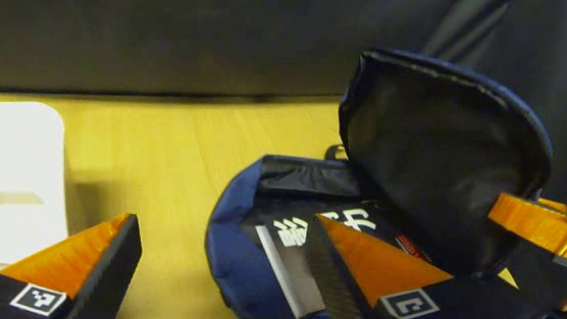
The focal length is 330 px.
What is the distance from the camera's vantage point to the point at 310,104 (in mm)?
686

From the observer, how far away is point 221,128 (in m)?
0.547

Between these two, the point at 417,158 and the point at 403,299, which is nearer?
the point at 403,299

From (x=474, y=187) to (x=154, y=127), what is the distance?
450mm

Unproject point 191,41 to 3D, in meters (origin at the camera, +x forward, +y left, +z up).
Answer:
(0.410, 0.126, 0.184)

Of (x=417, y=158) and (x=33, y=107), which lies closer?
(x=33, y=107)

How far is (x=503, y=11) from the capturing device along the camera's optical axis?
0.539 m

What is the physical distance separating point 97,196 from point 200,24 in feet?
0.973

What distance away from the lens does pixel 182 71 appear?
459 millimetres

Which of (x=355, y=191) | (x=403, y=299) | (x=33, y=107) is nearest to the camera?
(x=403, y=299)

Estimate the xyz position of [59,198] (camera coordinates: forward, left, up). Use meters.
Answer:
(0.210, 0.168, -0.044)

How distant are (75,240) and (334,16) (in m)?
0.483

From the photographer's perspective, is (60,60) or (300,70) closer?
(60,60)

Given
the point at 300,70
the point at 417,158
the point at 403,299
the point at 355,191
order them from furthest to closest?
the point at 300,70
the point at 355,191
the point at 417,158
the point at 403,299

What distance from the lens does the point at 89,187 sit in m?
0.378

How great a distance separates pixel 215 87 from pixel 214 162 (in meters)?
0.144

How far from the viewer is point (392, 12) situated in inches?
19.21

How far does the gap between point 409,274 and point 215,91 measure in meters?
0.484

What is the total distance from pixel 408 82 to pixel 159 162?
1.163 ft

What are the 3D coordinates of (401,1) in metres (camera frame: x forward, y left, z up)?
(0.472, -0.214, 0.288)

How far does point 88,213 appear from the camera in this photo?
1.159ft

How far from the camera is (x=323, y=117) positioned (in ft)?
2.200

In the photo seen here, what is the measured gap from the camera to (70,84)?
40.4 centimetres
